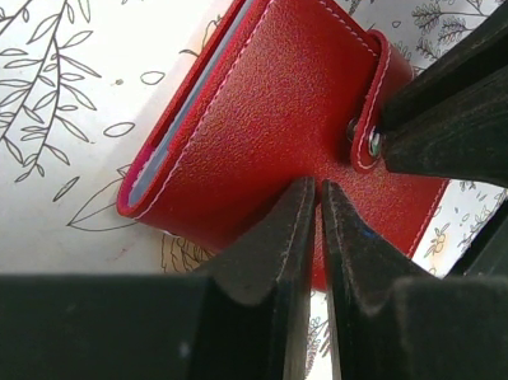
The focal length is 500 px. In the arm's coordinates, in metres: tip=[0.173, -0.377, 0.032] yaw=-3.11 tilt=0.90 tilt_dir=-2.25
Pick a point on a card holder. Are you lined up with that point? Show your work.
Card holder: at (279, 99)
Going straight down, the gripper lands at: (316, 190)
Error right in the image ≈ -0.010 m
Error up in the image ≈ 0.028 m
Image right, in the arm's axes = (cos(yaw), sin(yaw)) = (cos(-3.11), sin(-3.11)) = (-1.000, -0.032)
Image up, in the arm's axes = (-sin(yaw), cos(yaw)) = (0.032, -1.000)
Move = error right × image right + error up × image up = -0.010 × (-1.000, -0.032) + 0.028 × (0.032, -1.000) = (0.011, -0.028) m
Goal = tip + move = (0.173, -0.377) + (0.011, -0.028) = (0.184, -0.405) m
Length of the move = √(0.011² + (-0.028)²) = 0.030 m
Lined up (within 0.02 m)? 0.030 ≥ 0.02, so no
